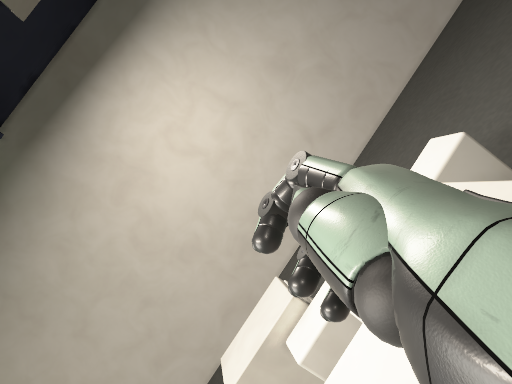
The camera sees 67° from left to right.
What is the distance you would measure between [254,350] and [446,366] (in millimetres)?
2086

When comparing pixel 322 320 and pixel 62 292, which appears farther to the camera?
pixel 62 292

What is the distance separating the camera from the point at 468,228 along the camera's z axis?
7.0 cm

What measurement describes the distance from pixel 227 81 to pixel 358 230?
4198 millimetres

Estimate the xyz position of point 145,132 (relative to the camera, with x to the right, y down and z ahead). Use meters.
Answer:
(-1.144, -0.616, 3.984)

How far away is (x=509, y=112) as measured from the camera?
91.35 inches

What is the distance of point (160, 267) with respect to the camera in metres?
4.017

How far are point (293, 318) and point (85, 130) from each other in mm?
2988

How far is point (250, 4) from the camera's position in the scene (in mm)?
4140

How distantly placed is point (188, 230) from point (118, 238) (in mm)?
712

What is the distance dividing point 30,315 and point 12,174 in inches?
55.54

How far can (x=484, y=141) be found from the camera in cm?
236.3

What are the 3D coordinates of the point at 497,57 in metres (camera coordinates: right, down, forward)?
(1.810, -1.008, 2.885)

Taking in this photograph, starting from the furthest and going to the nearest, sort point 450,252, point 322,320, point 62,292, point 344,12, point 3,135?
point 344,12 → point 62,292 → point 3,135 → point 322,320 → point 450,252

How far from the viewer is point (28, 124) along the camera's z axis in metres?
3.814

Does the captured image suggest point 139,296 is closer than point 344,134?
Yes

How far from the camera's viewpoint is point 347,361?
86.6 cm

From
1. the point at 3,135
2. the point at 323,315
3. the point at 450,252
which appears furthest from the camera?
the point at 3,135

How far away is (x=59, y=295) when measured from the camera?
386.9 cm

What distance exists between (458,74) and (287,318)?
265.4 cm

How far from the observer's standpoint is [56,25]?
3.550m

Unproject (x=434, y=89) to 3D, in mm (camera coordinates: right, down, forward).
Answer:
(1663, -955, 3585)

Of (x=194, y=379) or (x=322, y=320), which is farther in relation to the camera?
(x=194, y=379)
